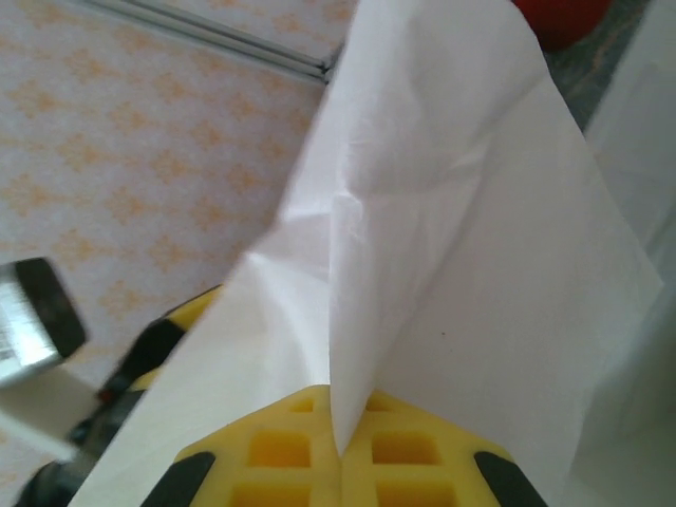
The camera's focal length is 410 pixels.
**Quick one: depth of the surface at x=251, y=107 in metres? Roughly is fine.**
0.78 m

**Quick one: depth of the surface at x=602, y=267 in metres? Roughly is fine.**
0.18 m

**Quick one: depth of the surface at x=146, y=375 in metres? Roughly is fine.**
0.19 m

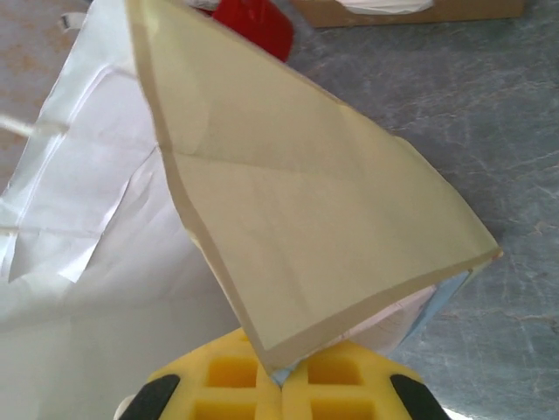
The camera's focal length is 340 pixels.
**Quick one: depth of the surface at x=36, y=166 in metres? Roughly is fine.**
0.15 m

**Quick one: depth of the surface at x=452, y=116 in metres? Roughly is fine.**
0.30 m

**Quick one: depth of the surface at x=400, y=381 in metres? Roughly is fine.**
0.06 m

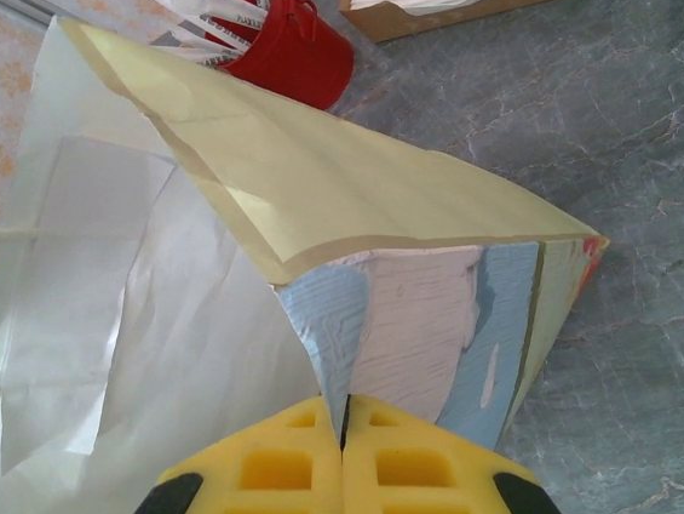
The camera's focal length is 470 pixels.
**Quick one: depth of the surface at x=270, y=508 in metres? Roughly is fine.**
0.06 m

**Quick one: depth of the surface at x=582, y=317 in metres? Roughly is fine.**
0.31 m

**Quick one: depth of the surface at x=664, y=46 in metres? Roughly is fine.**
0.30 m

